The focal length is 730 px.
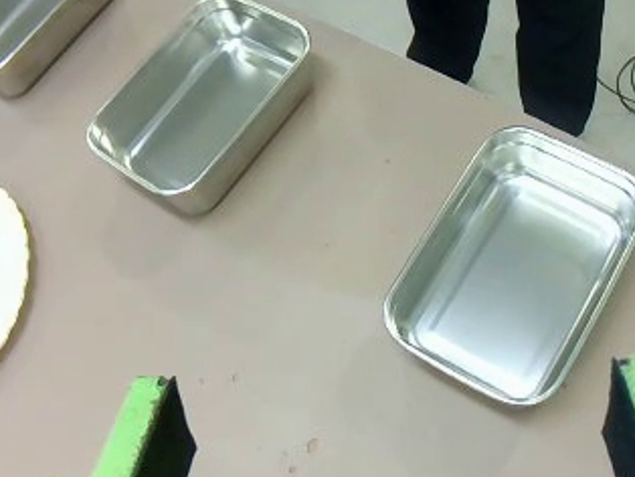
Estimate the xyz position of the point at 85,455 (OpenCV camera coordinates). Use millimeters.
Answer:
(-180, 167, 530)

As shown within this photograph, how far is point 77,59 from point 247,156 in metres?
0.249

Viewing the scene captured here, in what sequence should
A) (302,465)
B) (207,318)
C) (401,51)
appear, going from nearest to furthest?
(302,465) → (207,318) → (401,51)

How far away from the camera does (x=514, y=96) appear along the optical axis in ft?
5.369

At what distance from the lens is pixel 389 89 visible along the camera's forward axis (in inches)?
23.96

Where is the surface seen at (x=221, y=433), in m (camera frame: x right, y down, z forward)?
(-0.071, 0.141, 0.516)

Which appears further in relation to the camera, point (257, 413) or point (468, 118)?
point (468, 118)

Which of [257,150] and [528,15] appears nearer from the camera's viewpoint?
[257,150]

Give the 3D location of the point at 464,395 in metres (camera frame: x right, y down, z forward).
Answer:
(0.101, 0.109, 0.491)

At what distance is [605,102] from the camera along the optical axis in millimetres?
1560

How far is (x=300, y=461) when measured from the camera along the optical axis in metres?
0.496

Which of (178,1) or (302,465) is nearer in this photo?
(302,465)

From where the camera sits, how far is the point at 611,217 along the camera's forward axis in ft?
1.679

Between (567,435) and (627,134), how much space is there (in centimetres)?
122.7

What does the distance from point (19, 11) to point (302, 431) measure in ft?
1.844

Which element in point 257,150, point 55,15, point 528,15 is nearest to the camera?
point 257,150

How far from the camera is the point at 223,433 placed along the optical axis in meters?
0.516

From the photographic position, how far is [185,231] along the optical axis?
59.3 cm

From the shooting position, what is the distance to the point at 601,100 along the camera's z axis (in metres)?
1.567

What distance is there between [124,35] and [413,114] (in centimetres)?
31.3

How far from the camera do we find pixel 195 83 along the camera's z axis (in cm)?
65.1

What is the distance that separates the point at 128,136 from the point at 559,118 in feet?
3.264

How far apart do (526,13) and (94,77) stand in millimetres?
774
